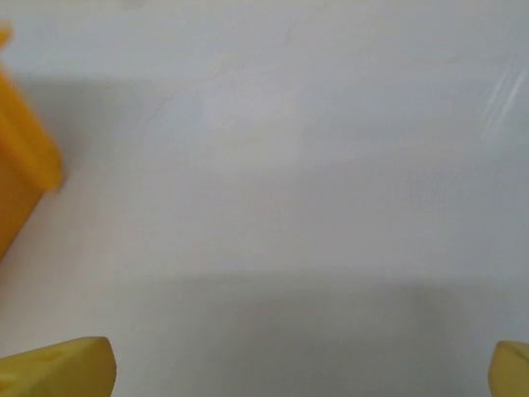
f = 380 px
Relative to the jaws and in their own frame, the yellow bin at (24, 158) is 5.4 inches left, 0.6 inches up and 4.4 inches forward.
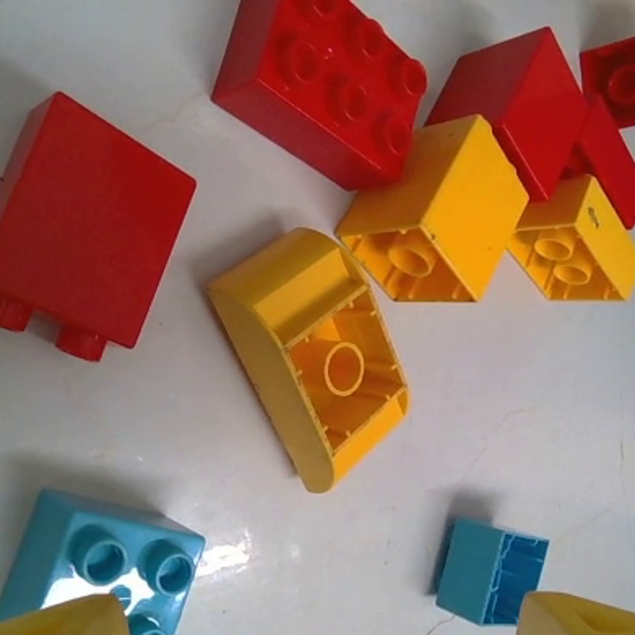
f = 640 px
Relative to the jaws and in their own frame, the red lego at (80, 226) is 1.8 inches left, 1.9 inches up and 2.0 inches forward.
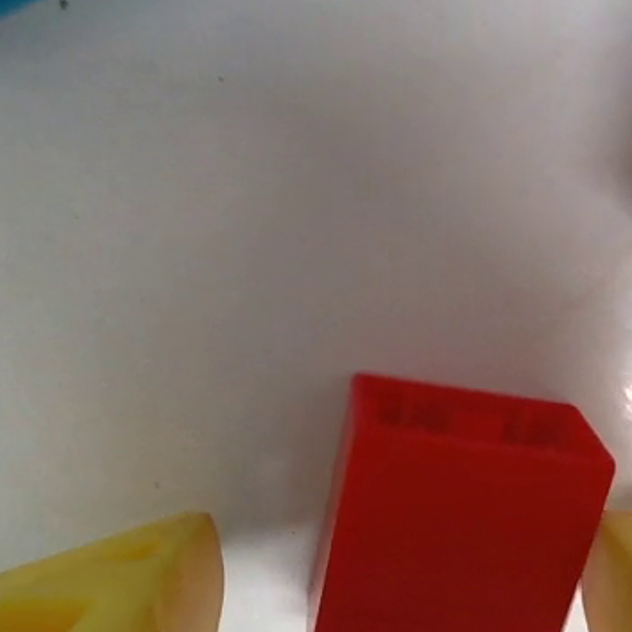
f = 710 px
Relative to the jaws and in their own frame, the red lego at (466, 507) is 0.3 inches right, 0.5 inches up and 0.3 inches back.
